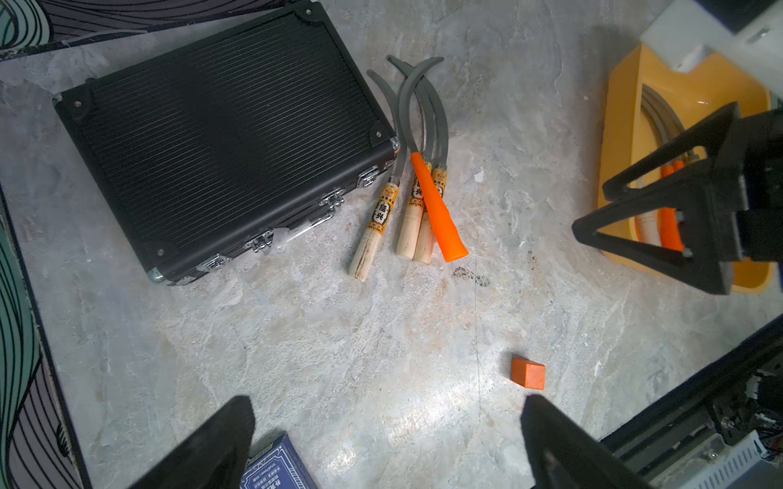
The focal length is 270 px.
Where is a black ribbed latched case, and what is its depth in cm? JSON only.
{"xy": [224, 138], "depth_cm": 29.3}
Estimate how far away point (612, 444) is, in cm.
39.6
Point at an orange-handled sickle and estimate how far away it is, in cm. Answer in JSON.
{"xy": [447, 235], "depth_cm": 33.7}
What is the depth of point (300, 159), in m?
0.30
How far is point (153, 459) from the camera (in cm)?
30.0
